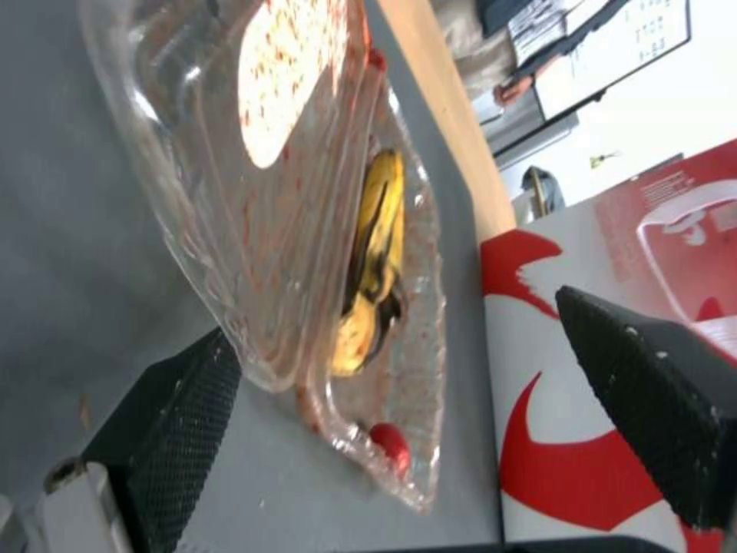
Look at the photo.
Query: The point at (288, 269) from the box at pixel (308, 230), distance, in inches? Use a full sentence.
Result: The straight-line distance between the point at (288, 269) and the box at pixel (308, 230) is 0.8 inches.
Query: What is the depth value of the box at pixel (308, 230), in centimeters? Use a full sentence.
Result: From the viewpoint of this photo, the box at pixel (308, 230) is 17.9 centimeters away.
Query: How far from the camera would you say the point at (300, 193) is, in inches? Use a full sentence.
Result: The distance from the camera to the point at (300, 193) is 7.2 inches.
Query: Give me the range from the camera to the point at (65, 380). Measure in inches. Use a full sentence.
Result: The range from the camera to the point at (65, 380) is 3.8 inches.
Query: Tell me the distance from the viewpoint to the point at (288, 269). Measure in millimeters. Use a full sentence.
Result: The point at (288, 269) sits 167 millimeters from the camera.
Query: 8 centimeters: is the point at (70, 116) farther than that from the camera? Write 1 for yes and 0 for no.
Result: 1
